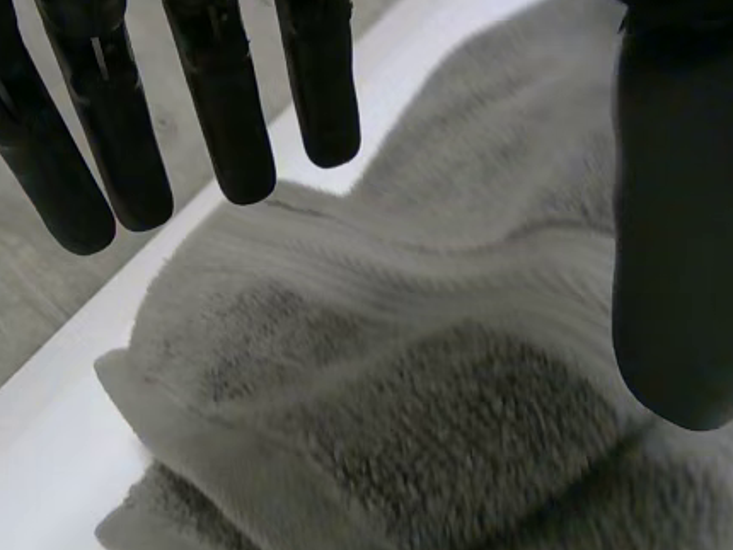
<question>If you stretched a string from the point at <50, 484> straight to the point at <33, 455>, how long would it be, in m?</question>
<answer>They're about 0.058 metres apart.</answer>
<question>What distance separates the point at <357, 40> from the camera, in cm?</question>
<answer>That's 85.5 centimetres.</answer>
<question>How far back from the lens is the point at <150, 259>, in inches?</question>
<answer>The camera is 23.9 inches from the point at <150, 259>.</answer>
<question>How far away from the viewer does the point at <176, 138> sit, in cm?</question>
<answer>About 69.0 centimetres from the camera.</answer>
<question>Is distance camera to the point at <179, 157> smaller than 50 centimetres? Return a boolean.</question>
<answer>false</answer>
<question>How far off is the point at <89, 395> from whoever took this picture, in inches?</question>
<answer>Depth: 17.1 inches.</answer>
